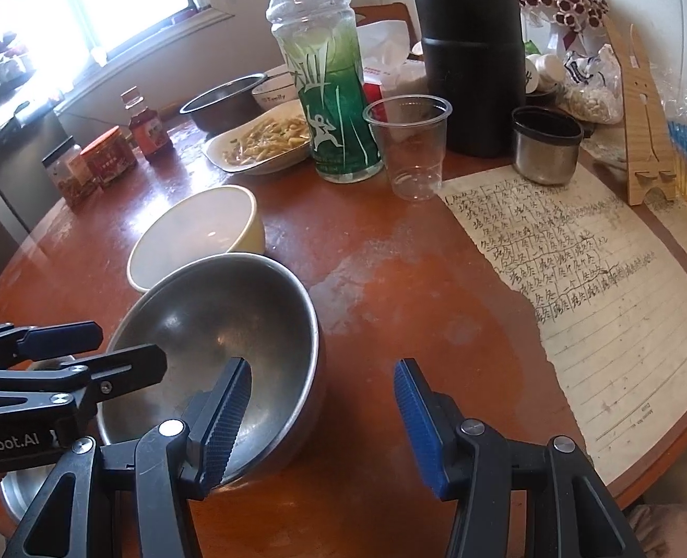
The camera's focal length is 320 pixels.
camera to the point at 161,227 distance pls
0.240 meters.
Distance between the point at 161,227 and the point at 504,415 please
0.280 meters.
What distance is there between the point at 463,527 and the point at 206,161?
0.489 meters.
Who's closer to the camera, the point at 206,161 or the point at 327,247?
The point at 327,247.
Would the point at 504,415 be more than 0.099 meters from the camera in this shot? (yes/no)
Yes.
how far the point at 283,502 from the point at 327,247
0.175 meters.
